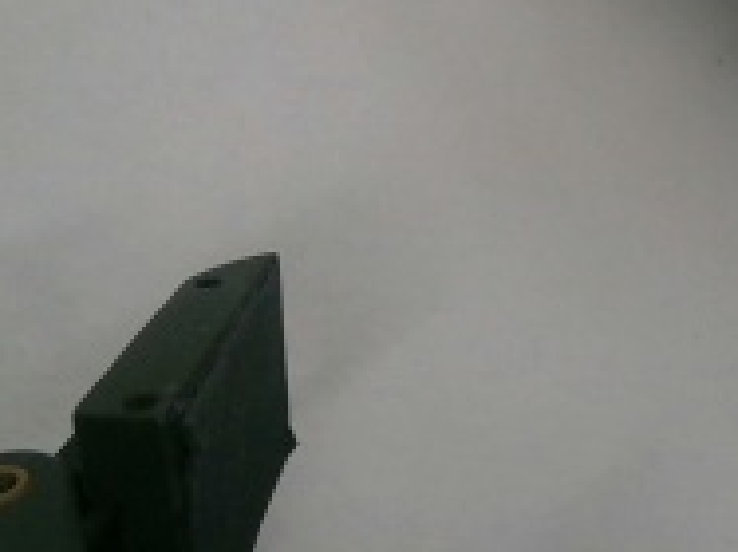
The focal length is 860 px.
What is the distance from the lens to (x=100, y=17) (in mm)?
164

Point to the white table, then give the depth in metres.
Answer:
(207, 72), 0.170 metres

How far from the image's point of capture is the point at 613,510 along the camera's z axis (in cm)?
16.9

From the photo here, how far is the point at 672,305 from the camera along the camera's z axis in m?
0.20

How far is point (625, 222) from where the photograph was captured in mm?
205

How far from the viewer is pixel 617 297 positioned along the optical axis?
19.4 centimetres

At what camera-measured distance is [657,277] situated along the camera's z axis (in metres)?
0.20

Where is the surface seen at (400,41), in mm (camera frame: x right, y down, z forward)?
(8, -53, 196)

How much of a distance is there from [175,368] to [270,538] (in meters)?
0.07

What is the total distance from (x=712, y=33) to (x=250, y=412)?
0.723 feet

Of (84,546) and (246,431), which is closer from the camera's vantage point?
(84,546)

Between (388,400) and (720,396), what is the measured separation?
0.09m

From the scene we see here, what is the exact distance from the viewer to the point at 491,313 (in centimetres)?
17.6

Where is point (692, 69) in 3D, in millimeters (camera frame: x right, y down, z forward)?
(94, -60, 242)

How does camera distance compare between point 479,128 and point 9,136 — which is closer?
point 9,136

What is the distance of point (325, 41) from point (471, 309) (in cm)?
6.5

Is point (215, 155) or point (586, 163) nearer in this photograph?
point (215, 155)

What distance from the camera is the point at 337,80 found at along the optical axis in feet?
0.60
